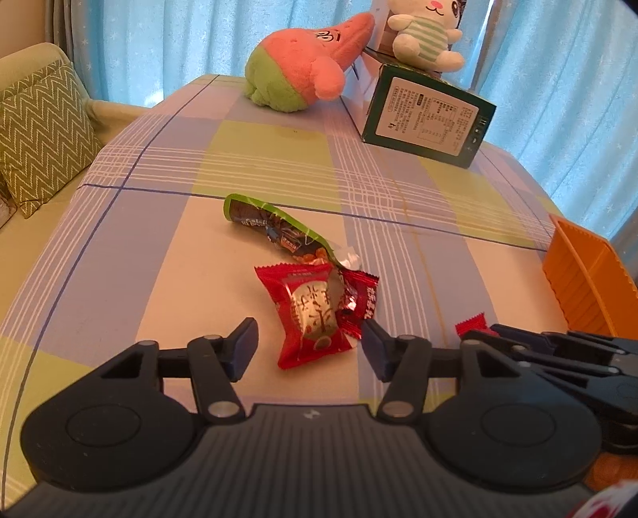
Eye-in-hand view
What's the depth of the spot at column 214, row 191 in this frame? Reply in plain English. 10.7 inches from the camera.
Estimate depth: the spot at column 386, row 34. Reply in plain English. I'd say 15.3 inches.
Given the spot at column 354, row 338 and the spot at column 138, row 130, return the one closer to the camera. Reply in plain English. The spot at column 354, row 338 is nearer.
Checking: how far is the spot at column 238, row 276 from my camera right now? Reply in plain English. The spot at column 238, row 276 sits about 8.5 inches away.
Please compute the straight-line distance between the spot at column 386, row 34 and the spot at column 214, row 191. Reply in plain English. Roughly 15.4 inches.
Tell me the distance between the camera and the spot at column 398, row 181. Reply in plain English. Approximately 14.1 inches.
